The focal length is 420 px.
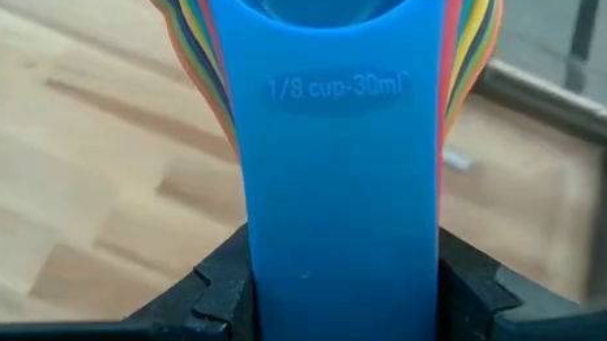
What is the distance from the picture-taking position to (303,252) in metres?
0.076

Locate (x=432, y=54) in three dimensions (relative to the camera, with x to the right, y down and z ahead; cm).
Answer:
(2.1, -1.9, 7.0)

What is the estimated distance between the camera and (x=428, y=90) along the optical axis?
7.1 centimetres

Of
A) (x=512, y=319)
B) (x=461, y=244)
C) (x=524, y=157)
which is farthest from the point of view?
(x=524, y=157)

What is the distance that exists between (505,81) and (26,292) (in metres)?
0.387

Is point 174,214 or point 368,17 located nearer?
point 368,17

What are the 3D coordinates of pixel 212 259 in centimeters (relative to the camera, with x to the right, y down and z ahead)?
(-1.7, 1.6, 7.9)

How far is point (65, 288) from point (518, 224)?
336mm

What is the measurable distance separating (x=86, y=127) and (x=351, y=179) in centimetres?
29.0

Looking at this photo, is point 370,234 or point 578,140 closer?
point 370,234

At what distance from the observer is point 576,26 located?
151.6 centimetres

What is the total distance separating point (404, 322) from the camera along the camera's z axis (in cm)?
7.9

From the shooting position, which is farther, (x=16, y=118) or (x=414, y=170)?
(x=16, y=118)

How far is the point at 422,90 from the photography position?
7.1 centimetres

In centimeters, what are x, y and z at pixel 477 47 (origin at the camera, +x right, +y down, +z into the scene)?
(3.6, -2.5, 8.7)

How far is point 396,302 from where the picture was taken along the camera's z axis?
78mm

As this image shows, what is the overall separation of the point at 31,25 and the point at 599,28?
5.933 feet

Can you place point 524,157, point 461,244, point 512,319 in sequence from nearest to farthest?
point 512,319, point 461,244, point 524,157

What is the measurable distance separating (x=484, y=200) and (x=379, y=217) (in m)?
0.298

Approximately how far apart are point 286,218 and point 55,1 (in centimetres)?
35.2

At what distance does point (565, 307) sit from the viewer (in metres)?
0.062

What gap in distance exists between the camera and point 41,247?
282mm

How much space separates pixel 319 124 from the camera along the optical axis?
7.1 centimetres
